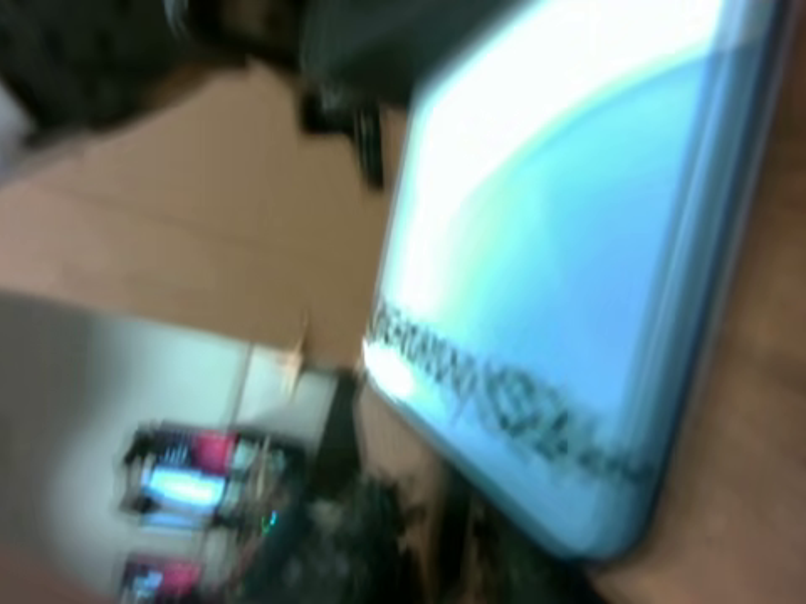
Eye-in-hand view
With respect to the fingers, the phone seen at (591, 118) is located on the right.
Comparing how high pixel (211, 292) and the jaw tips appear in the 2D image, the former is higher.
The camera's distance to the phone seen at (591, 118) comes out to 0.064 meters.
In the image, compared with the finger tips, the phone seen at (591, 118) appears higher.
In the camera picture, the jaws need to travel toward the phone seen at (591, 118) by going up.
